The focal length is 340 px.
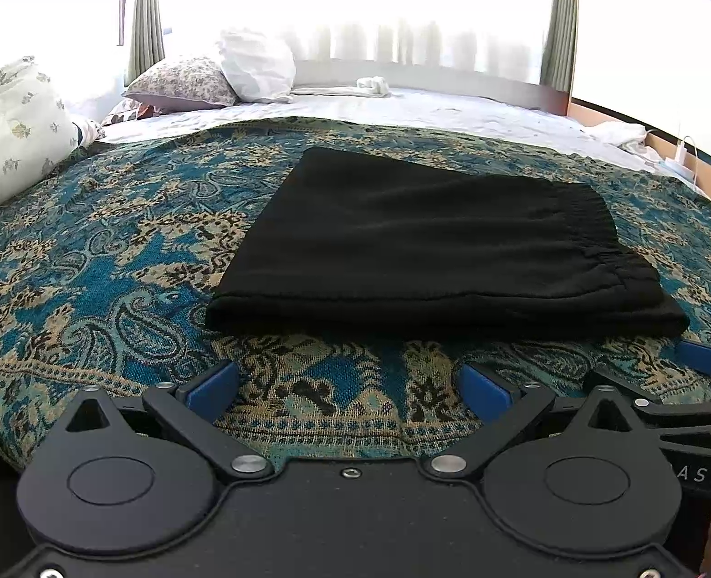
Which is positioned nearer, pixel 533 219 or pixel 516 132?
pixel 533 219

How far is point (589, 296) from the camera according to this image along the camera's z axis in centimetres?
16.8

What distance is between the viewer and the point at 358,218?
0.253 m

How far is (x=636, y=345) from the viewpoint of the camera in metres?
0.165

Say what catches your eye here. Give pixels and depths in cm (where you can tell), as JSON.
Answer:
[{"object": "teal paisley bedspread", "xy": [125, 251], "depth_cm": 23.2}, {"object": "white sheet", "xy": [421, 110]}]

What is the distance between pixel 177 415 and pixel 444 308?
12.5 cm

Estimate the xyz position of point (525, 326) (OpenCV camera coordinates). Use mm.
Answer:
(92, 21, 168)

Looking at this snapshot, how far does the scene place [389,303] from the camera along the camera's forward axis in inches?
6.32

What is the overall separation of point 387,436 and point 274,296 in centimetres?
8.3

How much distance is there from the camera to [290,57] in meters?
1.198

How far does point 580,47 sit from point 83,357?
2.085m

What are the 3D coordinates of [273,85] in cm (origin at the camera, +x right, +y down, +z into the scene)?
(-26.9, -67.4, 96.1)

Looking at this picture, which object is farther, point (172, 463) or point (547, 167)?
point (547, 167)

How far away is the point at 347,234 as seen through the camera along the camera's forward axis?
8.54 inches

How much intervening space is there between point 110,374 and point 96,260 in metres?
0.133

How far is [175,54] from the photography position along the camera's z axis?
93.3 cm

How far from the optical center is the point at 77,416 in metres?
0.063

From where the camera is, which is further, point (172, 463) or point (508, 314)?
point (508, 314)
